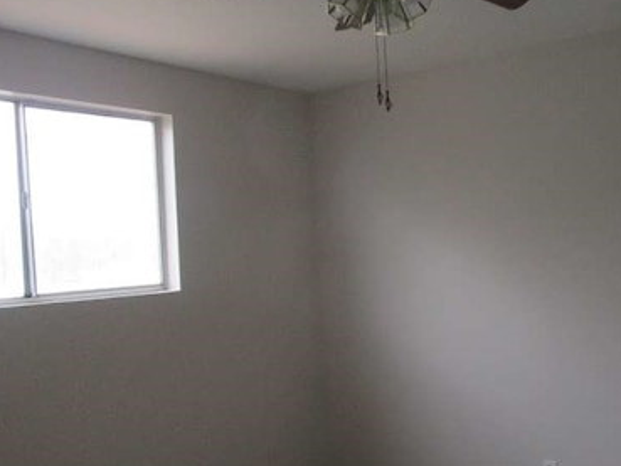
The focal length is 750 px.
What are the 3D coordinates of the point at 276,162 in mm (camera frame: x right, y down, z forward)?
(-199, -425, 4579)

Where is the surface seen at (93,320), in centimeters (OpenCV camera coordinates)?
(-101, 41, 354)

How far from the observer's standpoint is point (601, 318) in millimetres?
3613

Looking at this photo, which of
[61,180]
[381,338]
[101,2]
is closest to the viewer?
[101,2]

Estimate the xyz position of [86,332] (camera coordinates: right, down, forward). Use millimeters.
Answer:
(-1031, 462, 3513)

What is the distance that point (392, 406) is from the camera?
4.40 meters

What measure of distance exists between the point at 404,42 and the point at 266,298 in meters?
1.68

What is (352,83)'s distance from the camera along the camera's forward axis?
4.55 metres

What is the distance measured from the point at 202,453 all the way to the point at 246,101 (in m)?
1.99

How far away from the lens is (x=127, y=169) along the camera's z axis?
391 cm

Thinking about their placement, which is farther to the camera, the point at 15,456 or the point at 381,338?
the point at 381,338

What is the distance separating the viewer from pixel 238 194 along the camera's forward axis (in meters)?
4.33

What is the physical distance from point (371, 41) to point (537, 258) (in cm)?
139

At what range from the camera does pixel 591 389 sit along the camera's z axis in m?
3.64

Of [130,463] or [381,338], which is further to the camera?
[381,338]

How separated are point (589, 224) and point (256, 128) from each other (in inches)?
77.6

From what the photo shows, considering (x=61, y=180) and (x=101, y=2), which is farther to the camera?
(x=61, y=180)

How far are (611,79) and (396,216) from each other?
1.41m

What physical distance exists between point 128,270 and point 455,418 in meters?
1.96

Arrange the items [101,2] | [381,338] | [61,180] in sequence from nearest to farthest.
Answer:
[101,2]
[61,180]
[381,338]

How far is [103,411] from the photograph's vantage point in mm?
3544

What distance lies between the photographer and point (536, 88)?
3.83 m

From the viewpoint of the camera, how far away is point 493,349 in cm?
398
